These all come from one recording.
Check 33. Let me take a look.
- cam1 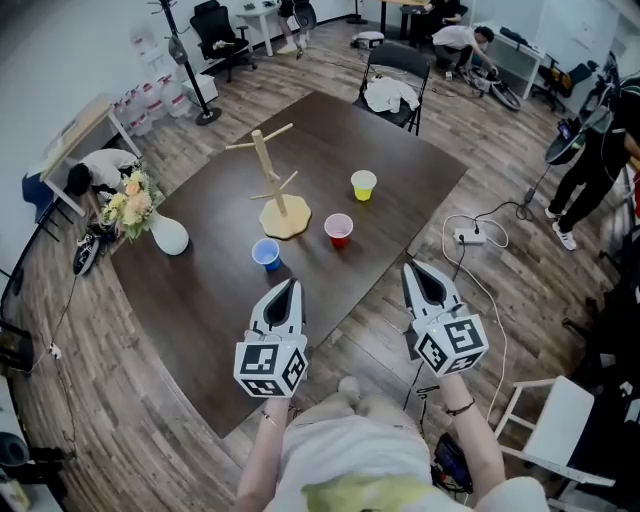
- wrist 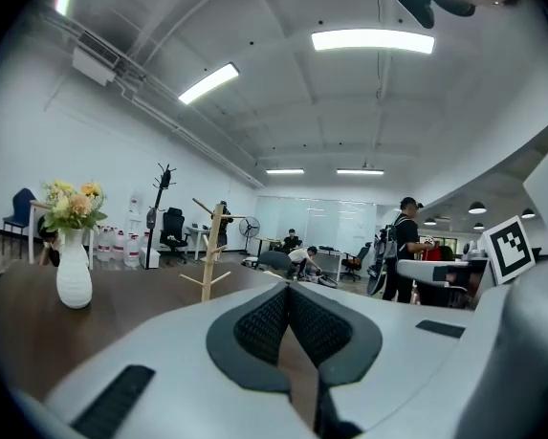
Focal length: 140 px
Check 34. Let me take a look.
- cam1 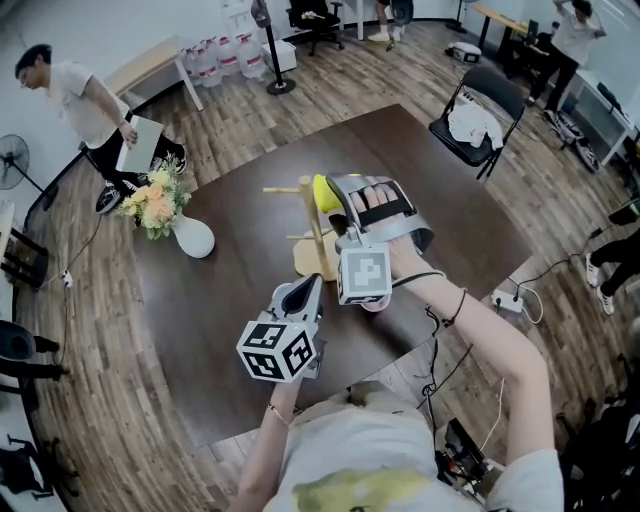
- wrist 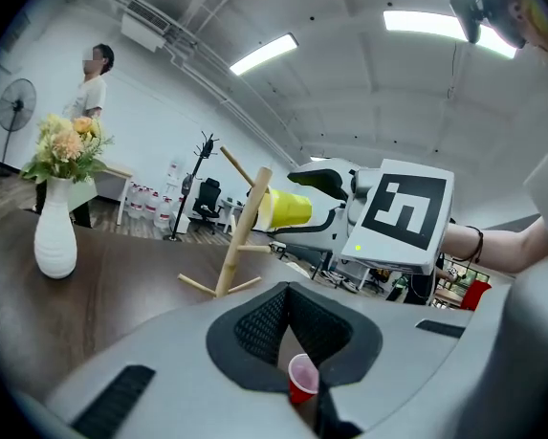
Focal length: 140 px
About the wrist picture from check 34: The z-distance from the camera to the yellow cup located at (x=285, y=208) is 20 cm.
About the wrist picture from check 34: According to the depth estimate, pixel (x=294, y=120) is 365 cm from the camera.
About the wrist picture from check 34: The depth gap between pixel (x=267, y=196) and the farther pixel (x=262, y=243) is 365 cm.
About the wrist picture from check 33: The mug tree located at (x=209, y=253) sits 34 cm from the camera.
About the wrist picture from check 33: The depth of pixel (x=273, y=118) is 295 cm.
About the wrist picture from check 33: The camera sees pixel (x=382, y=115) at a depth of 215 cm.
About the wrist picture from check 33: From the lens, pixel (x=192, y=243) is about 351 cm away.
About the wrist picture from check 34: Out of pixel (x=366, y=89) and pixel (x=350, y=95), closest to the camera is pixel (x=366, y=89).
